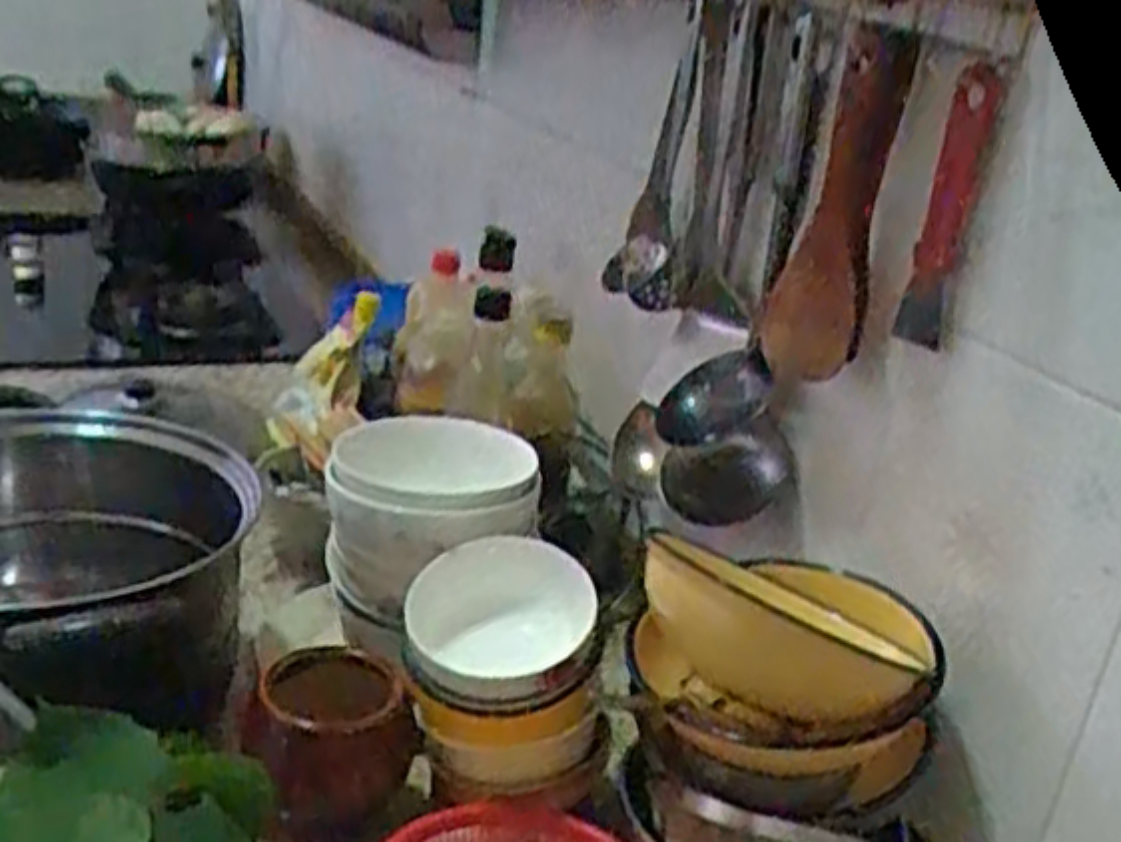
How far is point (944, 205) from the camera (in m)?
0.674
